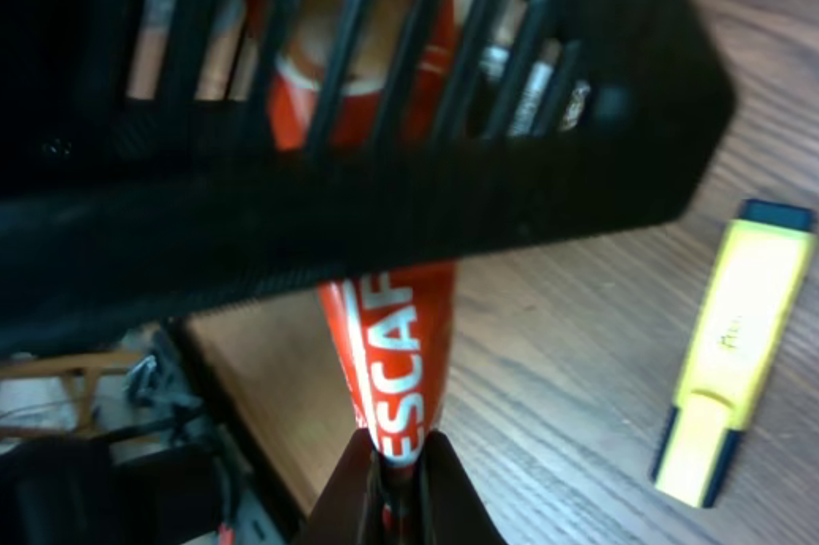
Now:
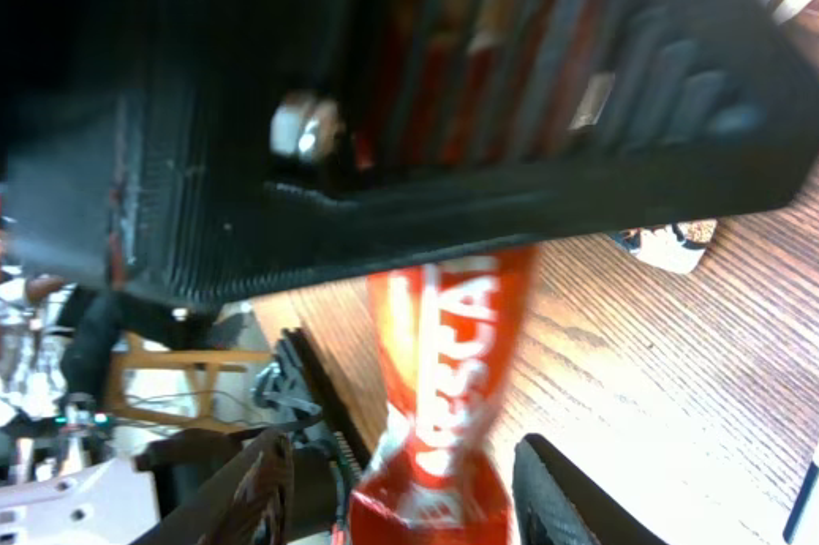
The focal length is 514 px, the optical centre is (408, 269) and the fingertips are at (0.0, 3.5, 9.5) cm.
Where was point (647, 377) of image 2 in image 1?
[527, 339]
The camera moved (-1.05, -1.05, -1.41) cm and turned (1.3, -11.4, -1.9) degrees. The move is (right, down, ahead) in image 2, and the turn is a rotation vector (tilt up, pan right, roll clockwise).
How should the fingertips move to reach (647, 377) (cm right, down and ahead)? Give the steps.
Same point in image 1: (527, 339)
Lens distortion: small, but there's too little parallax to triangulate reliably
Estimated depth ≈ 24.7 cm
Right of the camera ≈ 11.6 cm
Down from the camera ≈ 5.3 cm
From the fingertips = (right, down, depth) - fingertips = (11.6, 5.3, 24.7) - (0.0, 3.5, 9.5) = (11.6, 1.8, 15.2) cm
Would the fingertips close on that exact spot? no
